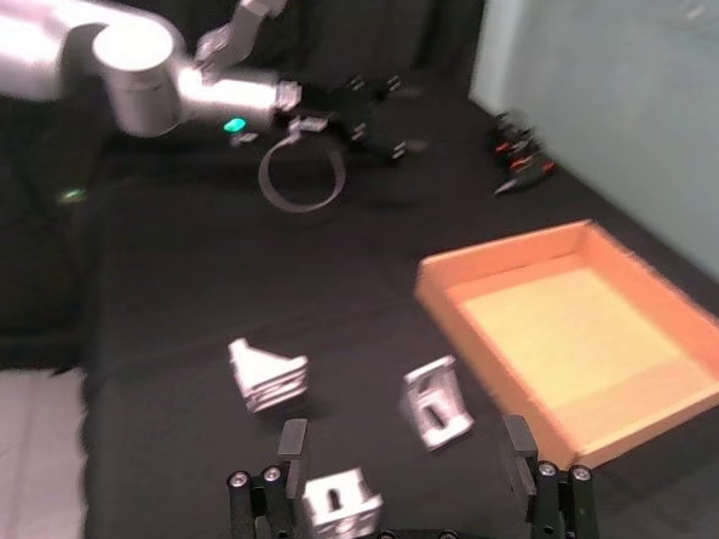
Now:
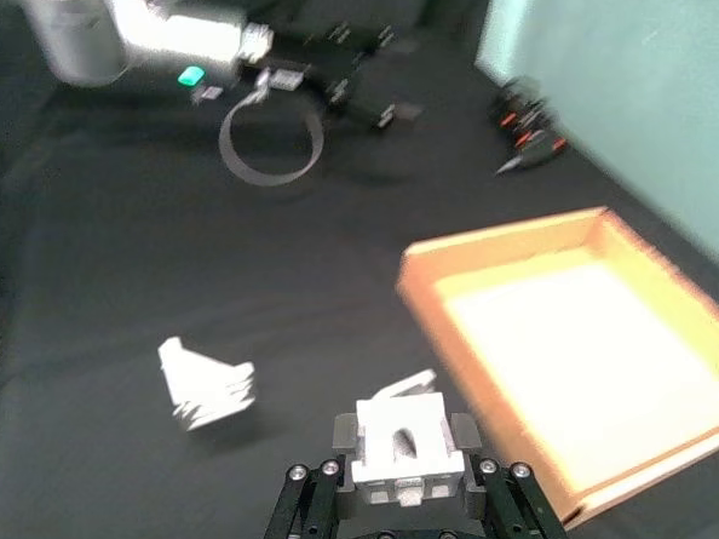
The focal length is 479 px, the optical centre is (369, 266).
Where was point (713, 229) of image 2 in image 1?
[695, 237]
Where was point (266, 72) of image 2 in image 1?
[297, 119]
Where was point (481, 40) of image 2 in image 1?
[472, 77]
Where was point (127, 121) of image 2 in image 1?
[172, 164]
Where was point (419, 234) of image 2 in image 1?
[430, 249]
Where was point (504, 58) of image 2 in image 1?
[494, 91]
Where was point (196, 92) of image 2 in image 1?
[235, 137]
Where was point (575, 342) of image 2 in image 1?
[570, 333]
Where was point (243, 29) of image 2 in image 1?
[277, 86]
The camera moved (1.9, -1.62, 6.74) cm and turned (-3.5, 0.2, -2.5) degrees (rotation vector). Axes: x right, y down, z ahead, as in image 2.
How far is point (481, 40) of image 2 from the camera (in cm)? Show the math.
Same point in image 1: (472, 77)
Lens distortion: small
Without the rotation = (472, 77) rotated by (3.5, -0.2, 2.5) degrees = (482, 47)
Disparity in y = 47 − 40 = 7 px, too small to triangulate
Estimated depth ≈ 100.3 cm
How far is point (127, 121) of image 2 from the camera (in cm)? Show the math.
Same point in image 1: (172, 164)
Lens distortion: small
Without the rotation = (172, 164) rotated by (3.5, -0.2, 2.5) degrees = (172, 124)
Disparity in x = 172 − 127 = 45 px
Pixels from centre = 172 − 369 = -197 px
Depth = (focal length × move right − pixels from centre × move ahead) / disparity = (479 × 1.9 − (-197) × 6.74) / 45 = (910.1 − (-1327.78)) / 45 = 2237.88 / 45 = 49.7 cm
